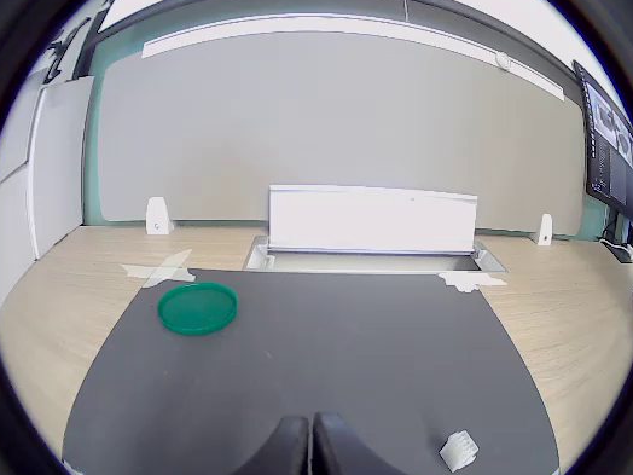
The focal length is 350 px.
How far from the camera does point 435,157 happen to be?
0.46 m

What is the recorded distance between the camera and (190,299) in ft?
1.07

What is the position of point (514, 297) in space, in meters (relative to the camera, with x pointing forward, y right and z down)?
(0.342, 0.241, 0.073)

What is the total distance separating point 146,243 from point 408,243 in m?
0.39

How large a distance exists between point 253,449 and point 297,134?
0.40 metres

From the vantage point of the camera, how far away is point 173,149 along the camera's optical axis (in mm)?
458

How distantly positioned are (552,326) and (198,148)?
1.753 feet

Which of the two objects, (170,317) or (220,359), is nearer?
(220,359)

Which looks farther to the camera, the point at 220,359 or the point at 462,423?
the point at 220,359

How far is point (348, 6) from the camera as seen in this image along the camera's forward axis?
0.41m

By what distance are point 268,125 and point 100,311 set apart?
33.4cm

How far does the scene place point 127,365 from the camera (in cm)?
22.1

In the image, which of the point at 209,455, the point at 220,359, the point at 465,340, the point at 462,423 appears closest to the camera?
the point at 209,455

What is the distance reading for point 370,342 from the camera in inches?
11.01

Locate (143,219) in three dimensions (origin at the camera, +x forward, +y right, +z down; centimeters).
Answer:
(50.2, -29.1, -3.2)

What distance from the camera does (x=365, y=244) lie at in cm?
49.4

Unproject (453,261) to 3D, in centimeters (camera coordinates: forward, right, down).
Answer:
(48.6, 20.8, 3.6)

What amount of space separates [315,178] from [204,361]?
0.31m

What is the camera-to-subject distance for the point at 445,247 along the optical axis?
1.621 feet

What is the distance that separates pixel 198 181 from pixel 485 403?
46.6 centimetres

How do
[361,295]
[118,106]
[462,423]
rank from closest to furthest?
1. [462,423]
2. [361,295]
3. [118,106]

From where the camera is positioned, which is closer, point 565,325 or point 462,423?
point 462,423

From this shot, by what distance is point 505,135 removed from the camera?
0.44m
